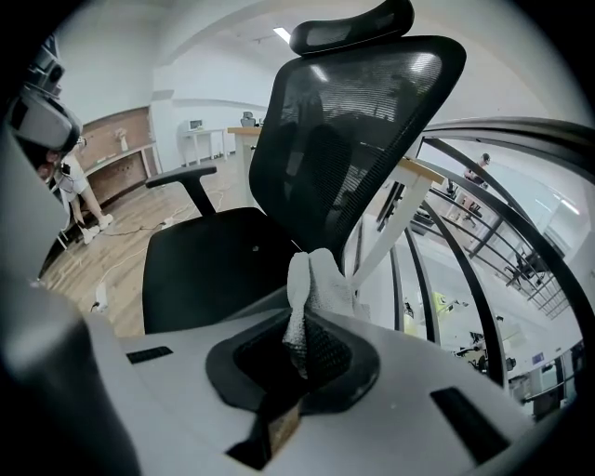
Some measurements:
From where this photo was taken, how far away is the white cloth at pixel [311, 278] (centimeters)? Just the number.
12.3
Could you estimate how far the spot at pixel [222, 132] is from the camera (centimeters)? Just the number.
240.1
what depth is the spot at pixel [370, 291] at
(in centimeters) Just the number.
62.2
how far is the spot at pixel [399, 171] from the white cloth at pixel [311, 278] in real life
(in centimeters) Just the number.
42.8
